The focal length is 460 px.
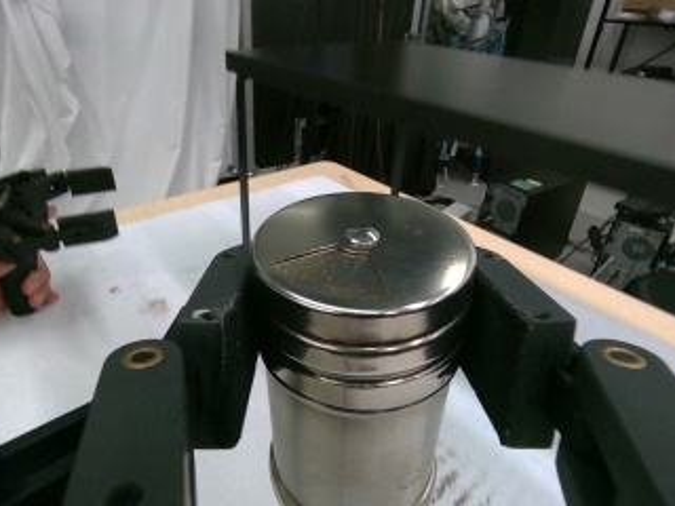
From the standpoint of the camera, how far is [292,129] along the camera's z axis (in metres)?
2.159

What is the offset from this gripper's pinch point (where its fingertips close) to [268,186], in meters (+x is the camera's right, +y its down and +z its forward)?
(-0.104, -0.104, 0.561)

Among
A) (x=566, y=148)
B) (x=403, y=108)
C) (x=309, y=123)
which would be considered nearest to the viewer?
(x=566, y=148)

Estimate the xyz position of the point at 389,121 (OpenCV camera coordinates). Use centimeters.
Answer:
(2.7, -7.1, 24.7)

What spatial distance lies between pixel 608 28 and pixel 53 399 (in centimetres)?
344.7

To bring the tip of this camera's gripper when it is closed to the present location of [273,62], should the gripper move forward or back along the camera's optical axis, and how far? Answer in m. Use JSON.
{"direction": "forward", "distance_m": 0.204}

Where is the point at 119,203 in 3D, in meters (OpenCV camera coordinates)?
(-0.867, -0.197, 1.769)

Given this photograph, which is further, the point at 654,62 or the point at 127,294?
the point at 654,62

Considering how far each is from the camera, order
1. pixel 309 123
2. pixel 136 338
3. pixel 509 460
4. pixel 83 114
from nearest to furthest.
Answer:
pixel 509 460 < pixel 136 338 < pixel 83 114 < pixel 309 123

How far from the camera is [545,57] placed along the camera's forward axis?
217.8 cm

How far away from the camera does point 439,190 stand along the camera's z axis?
2425mm

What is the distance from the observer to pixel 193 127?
70.89 inches

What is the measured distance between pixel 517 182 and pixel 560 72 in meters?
1.412

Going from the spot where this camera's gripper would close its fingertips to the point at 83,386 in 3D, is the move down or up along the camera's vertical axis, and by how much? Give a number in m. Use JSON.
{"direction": "down", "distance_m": 0.094}

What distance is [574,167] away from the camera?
0.603 ft

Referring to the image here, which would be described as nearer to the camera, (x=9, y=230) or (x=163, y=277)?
(x=9, y=230)

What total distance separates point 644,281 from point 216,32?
5.118 ft

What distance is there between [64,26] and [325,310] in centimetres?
179.4

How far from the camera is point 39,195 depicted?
381 mm

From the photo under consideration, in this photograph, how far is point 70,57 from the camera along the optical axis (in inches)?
58.09

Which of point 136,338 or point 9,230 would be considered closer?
point 9,230

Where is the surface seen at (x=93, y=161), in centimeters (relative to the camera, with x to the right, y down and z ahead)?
(-91.5, -34.5, 166.4)

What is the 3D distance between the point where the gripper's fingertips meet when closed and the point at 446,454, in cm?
24.2

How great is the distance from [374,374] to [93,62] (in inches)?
71.62

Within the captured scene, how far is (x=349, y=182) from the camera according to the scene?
732mm

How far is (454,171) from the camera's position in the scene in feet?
8.544

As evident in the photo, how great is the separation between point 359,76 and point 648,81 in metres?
0.199
